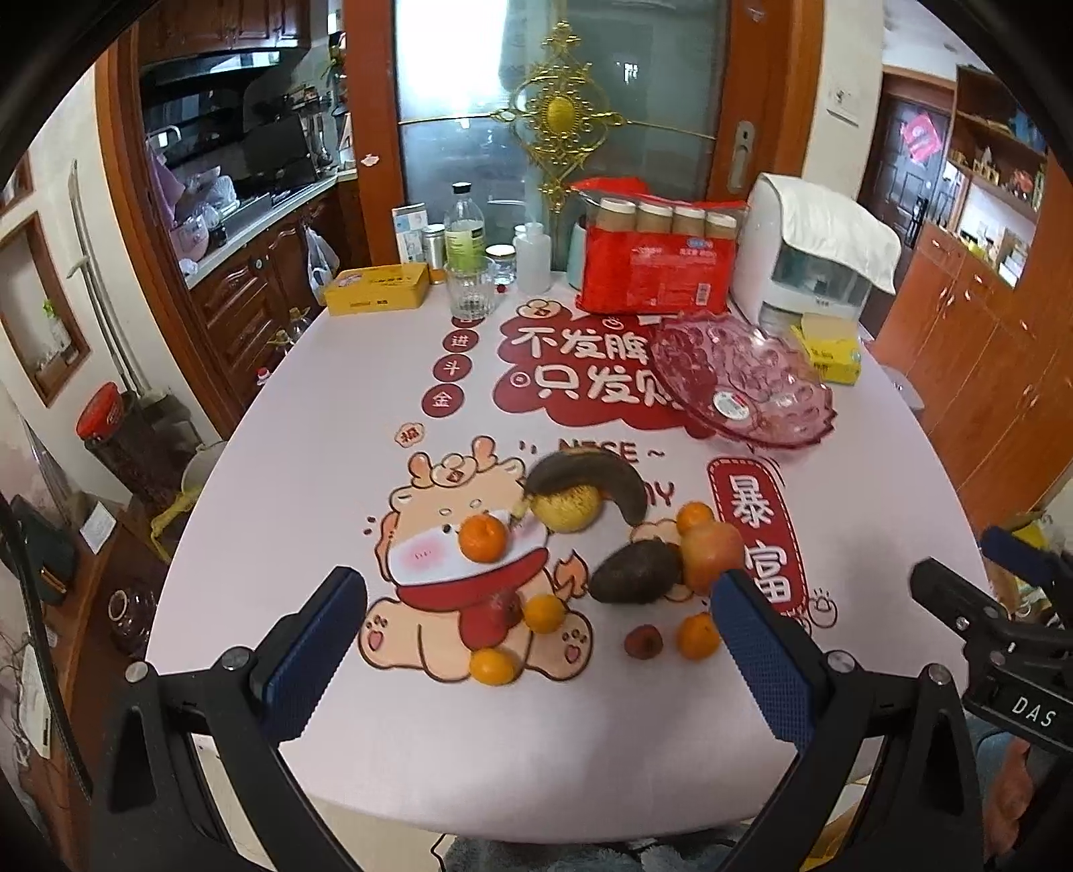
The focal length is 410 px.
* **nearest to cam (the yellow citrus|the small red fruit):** small red fruit
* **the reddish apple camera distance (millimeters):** 315
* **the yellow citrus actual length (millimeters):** 60
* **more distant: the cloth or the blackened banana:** cloth
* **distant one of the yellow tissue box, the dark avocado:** yellow tissue box
